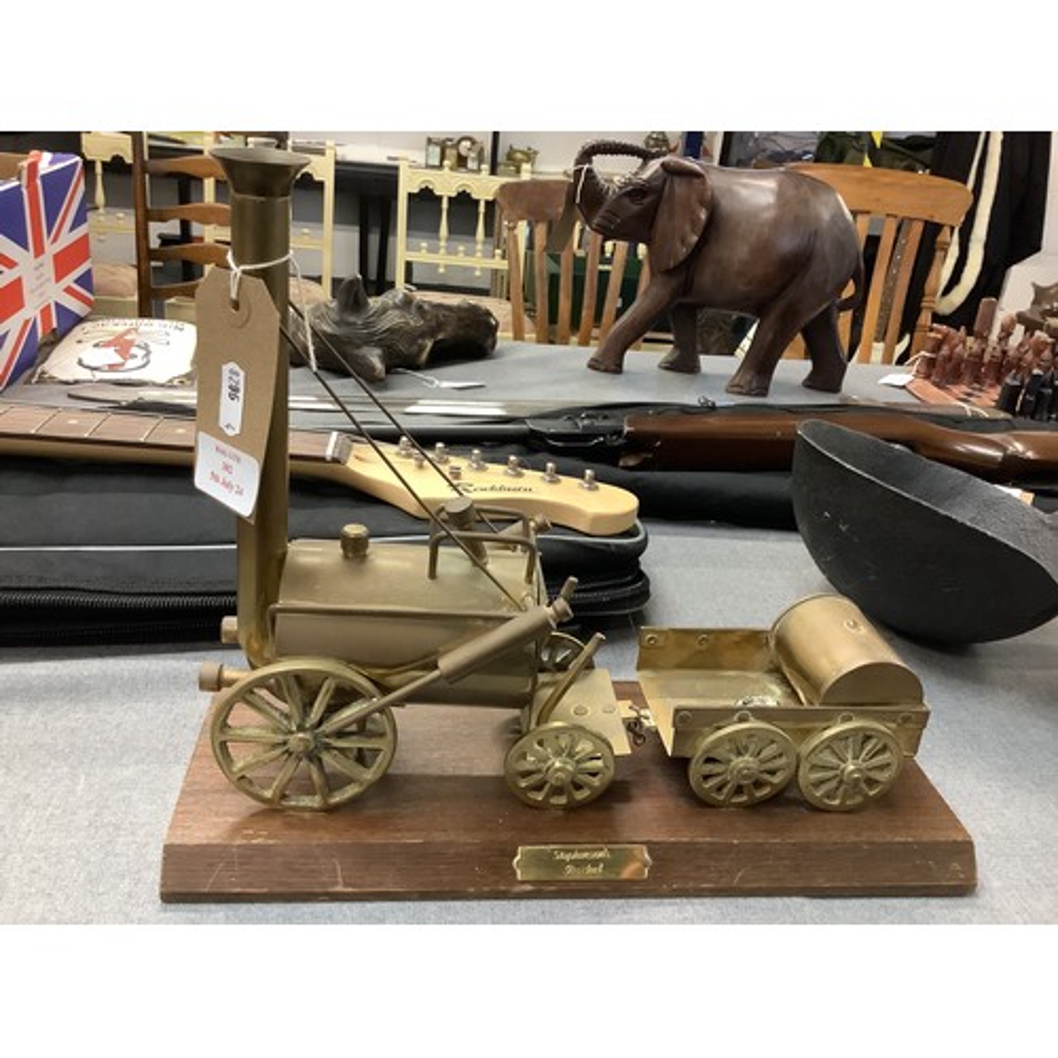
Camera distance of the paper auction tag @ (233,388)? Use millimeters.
792 millimeters
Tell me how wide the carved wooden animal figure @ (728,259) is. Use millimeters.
260 millimeters
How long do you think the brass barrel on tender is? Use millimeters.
91 millimeters
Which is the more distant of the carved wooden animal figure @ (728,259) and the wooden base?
the carved wooden animal figure
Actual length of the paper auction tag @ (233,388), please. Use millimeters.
114 millimeters
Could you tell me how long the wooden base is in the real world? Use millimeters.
426 millimeters
